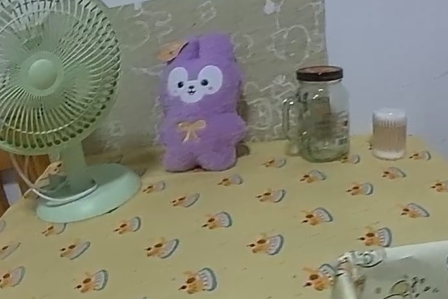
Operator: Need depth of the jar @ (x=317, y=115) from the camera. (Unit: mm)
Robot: 593 mm
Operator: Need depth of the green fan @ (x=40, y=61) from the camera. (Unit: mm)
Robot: 383 mm
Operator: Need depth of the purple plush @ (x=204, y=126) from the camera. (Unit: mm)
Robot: 600 mm
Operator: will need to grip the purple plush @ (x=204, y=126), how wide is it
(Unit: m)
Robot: 0.120 m
